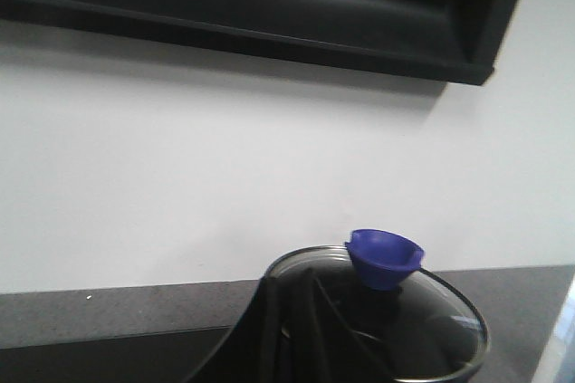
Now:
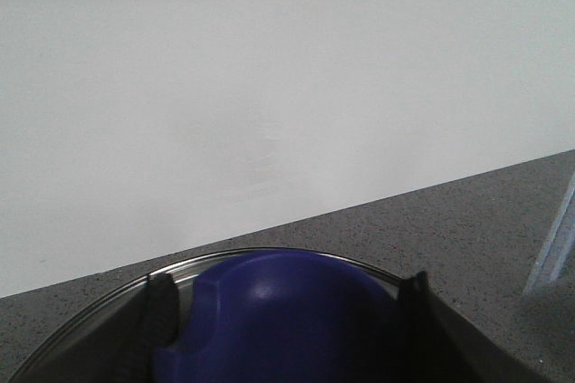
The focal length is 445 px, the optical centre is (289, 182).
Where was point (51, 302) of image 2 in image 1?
[201, 291]
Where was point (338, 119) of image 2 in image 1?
[390, 209]
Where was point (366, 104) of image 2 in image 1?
[409, 202]
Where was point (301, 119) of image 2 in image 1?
[366, 204]
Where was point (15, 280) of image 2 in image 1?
[183, 274]
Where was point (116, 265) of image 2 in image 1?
[237, 279]
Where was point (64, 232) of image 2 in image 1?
[217, 249]
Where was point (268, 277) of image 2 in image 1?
[368, 239]
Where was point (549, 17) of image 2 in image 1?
[541, 165]
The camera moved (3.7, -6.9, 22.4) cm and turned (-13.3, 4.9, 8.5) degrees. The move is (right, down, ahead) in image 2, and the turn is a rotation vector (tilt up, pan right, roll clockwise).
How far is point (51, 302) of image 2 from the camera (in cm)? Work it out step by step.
Match in image 1: (201, 291)
Lens distortion: small
Corrected for the turn = (201, 291) rotated by (13.3, -4.9, -8.5) degrees = (174, 201)
Disparity in x = 174 - 51 = 123 px
Pixels from centre = 174 - 289 = -115 px
Depth = (focal length * move right - pixels from centre * move ahead) / disparity = (445 * 3.7 - (-115) * 22.4) / 123 = (1646.5 - (-2576)) / 123 = 4222.5 / 123 = 34.3 cm
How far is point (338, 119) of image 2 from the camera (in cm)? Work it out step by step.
Match in image 1: (390, 209)
Lens distortion: small
Corrected for the turn = (390, 209) rotated by (13.3, -4.9, -8.5) degrees = (347, 93)
Disparity in y = 93 - 119 = -26 px
Pixels from centre = 93 - 182 = -89 px
Depth = (focal length * move down - pixels from centre * move ahead) / disparity = (445 * (-6.9) - (-89) * 22.4) / (-26) = (-3070.5 - (-1993.6)) / (-26) = -1076.9 / (-26) = 41.4 cm
